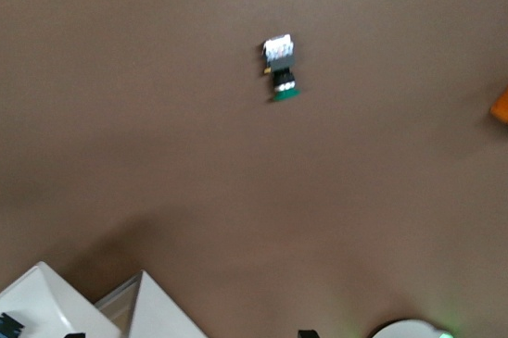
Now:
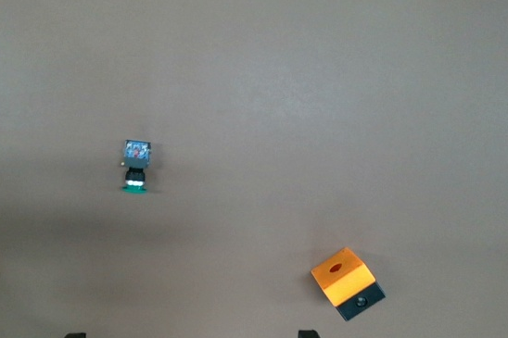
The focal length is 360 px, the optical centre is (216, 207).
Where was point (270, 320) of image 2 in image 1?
[455, 180]
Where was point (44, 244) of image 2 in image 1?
[208, 194]
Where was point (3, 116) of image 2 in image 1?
[119, 75]
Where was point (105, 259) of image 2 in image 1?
[272, 184]
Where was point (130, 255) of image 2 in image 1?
[296, 169]
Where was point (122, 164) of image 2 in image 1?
[266, 71]
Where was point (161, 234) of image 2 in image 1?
[323, 134]
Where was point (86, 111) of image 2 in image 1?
[205, 31]
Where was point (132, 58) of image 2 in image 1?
out of view
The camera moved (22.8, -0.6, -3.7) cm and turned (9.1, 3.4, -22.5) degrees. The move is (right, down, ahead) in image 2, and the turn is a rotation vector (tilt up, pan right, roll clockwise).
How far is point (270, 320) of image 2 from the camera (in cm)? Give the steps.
Match in image 1: (455, 180)
Lens distortion: small
Corrected for the turn = (455, 180) rotated by (-9.1, -3.4, 22.5) degrees = (412, 324)
Shift in x = 412 - 270 = 142 px
Pixels from centre = 412 - 216 = 196 px
Depth = (focal length * move right - pixels from centre * move ahead) / shift = (360 * 22.8 - 196 * (-3.7)) / 142 = (8208 - (-725.2)) / 142 = 8933.2 / 142 = 62.9 cm
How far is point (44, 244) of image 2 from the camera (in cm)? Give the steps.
Match in image 1: (208, 194)
Lens distortion: small
Corrected for the turn = (208, 194) rotated by (-9.1, -3.4, 22.5) degrees = (181, 244)
Shift in x = 181 - 44 = 137 px
Pixels from centre = 181 - 216 = -35 px
Depth = (focal length * move right - pixels from centre * move ahead) / shift = (360 * 22.8 - (-35) * (-3.7)) / 137 = (8208 - 129.5) / 137 = 8078.5 / 137 = 59.0 cm
